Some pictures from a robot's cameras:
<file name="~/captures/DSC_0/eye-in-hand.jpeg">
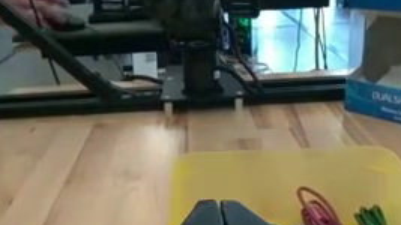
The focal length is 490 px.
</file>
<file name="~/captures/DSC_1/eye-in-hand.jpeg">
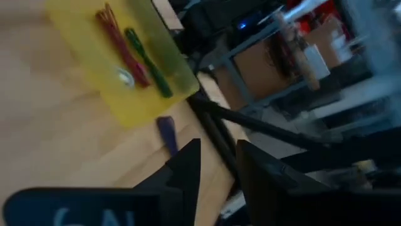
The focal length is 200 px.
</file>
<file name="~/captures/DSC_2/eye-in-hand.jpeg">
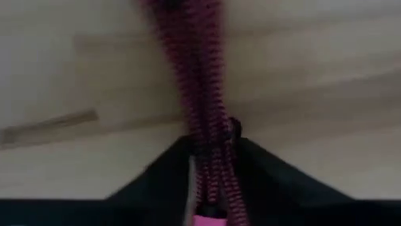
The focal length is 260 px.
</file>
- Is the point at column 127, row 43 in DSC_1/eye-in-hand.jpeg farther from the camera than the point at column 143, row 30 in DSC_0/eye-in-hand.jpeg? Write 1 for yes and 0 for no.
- 0
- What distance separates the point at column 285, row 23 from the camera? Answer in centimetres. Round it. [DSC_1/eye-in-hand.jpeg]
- 170 cm
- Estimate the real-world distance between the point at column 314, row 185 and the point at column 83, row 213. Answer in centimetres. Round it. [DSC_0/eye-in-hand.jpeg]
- 22 cm
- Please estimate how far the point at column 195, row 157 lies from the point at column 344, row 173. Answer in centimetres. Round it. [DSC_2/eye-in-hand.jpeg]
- 8 cm
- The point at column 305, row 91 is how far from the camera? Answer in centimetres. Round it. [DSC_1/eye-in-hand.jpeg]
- 250 cm
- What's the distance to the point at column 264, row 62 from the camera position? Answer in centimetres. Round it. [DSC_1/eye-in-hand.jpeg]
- 190 cm
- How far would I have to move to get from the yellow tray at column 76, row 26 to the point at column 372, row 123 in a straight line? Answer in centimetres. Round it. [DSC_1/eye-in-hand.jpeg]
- 642 cm
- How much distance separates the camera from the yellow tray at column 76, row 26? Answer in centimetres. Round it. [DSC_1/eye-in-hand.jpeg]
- 31 cm
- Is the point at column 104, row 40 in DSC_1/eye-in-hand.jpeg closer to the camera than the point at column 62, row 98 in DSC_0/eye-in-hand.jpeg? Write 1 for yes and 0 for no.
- 1
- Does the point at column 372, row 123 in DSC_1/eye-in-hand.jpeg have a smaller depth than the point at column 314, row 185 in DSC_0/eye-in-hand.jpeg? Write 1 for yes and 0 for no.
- 0
